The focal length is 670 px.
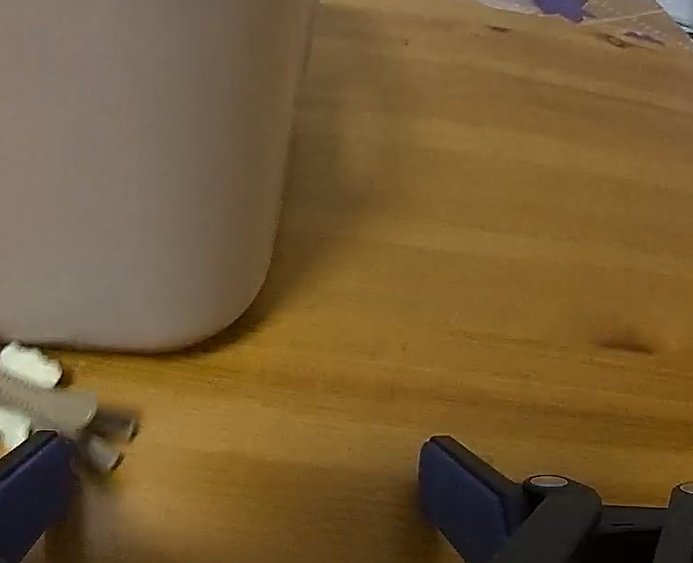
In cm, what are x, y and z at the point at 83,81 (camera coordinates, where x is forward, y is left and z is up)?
(10.8, 4.4, 3.4)

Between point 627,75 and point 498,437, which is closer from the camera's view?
point 498,437

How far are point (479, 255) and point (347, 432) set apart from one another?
8.5cm

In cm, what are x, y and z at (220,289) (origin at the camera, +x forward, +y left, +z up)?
(16.2, 3.0, -0.2)

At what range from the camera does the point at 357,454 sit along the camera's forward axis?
16.6 cm

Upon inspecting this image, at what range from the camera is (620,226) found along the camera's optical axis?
25.1 cm

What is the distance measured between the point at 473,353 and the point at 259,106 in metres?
0.100

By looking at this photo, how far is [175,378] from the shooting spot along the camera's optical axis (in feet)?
0.573

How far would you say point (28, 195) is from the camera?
126 millimetres

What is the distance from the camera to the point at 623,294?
0.730 ft

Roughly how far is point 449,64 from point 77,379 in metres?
0.242

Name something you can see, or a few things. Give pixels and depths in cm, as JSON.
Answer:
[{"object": "beige hair clip", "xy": [27, 392], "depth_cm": 15.3}]

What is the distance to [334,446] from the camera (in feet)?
0.548

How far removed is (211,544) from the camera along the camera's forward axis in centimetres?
14.4

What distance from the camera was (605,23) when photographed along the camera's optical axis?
41.9 centimetres

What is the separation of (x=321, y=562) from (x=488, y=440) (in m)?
0.056

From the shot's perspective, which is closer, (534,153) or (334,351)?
(334,351)
